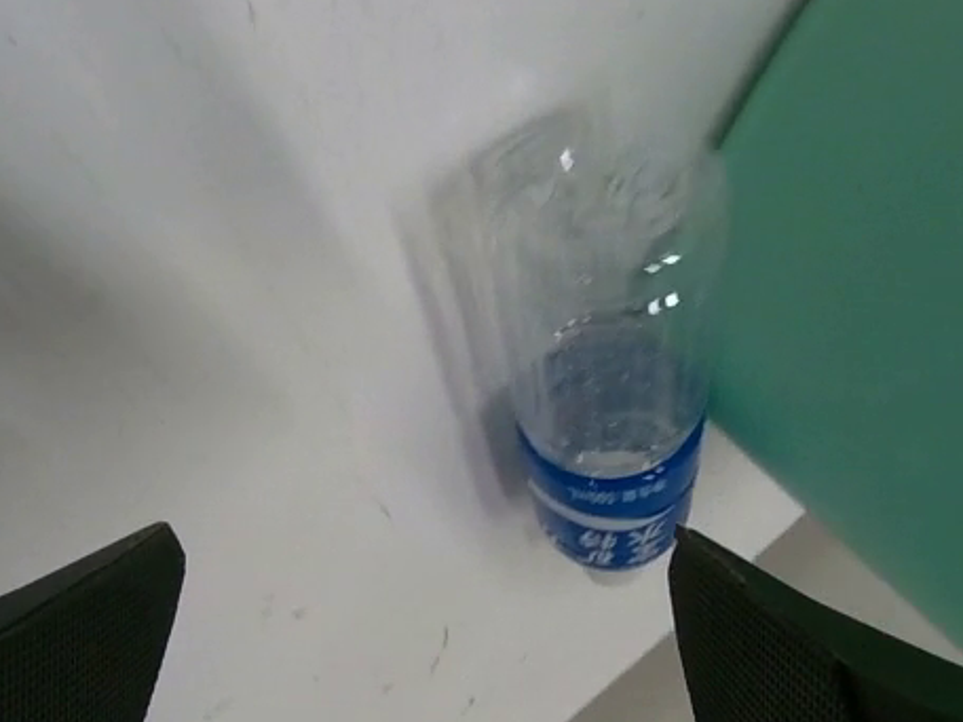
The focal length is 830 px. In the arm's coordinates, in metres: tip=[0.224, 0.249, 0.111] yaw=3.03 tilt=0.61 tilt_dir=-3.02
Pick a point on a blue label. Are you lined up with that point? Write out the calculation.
Blue label: pixel (613, 522)
Going straight down, the gripper lands at: (217, 294)
Offset right in the image ≈ 0.104 m
Offset up in the image ≈ -0.102 m
Image right, in the arm's axes = (cos(yaw), sin(yaw)) = (cos(3.03), sin(3.03)) = (-0.994, 0.111)
Image up, in the arm's axes = (-sin(yaw), cos(yaw)) = (-0.111, -0.994)
Move = offset right * image right + offset up * image up = 0.104 * (-0.994, 0.111) + (-0.102) * (-0.111, -0.994) = (-0.092, 0.113) m
New position = tip + move = (0.224, 0.249) + (-0.092, 0.113) = (0.132, 0.362) m
Distance to move = sqrt((-0.092)^2 + 0.113^2) = 0.146 m
Lined up (within 0.02 m)? 0.146 >= 0.02, so no
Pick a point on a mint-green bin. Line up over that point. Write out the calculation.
Mint-green bin: pixel (923, 374)
Going straight down, the gripper lands at: (217, 294)
Offset right in the image ≈ 0.157 m
Offset up in the image ≈ -0.025 m
Image right, in the arm's axes = (cos(yaw), sin(yaw)) = (cos(3.03), sin(3.03)) = (-0.994, 0.111)
Image up, in the arm's axes = (-sin(yaw), cos(yaw)) = (-0.111, -0.994)
Move = offset right * image right + offset up * image up = 0.157 * (-0.994, 0.111) + (-0.025) * (-0.111, -0.994) = (-0.153, 0.042) m
New position = tip + move = (0.224, 0.249) + (-0.153, 0.042) = (0.071, 0.291) m
Distance to move = sqrt((-0.153)^2 + 0.042^2) = 0.159 m
Lined up before moving (within 0.02 m)? 0.159 >= 0.02, so no
